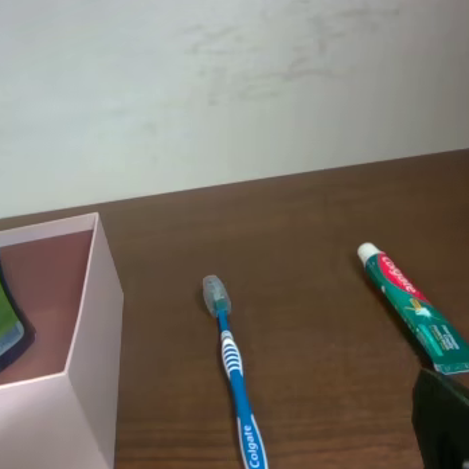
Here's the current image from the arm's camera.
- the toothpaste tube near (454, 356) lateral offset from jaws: 17.8 cm right.
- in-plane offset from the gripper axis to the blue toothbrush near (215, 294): 2.8 cm right, 12.6 cm down.
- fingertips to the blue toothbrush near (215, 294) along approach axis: 24.6 cm.
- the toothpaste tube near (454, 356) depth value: 28.2 cm.
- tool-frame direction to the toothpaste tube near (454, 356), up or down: Down.
